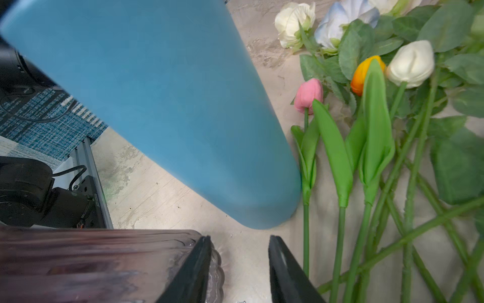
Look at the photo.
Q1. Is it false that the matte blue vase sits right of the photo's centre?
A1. Yes

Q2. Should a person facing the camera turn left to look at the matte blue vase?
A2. No

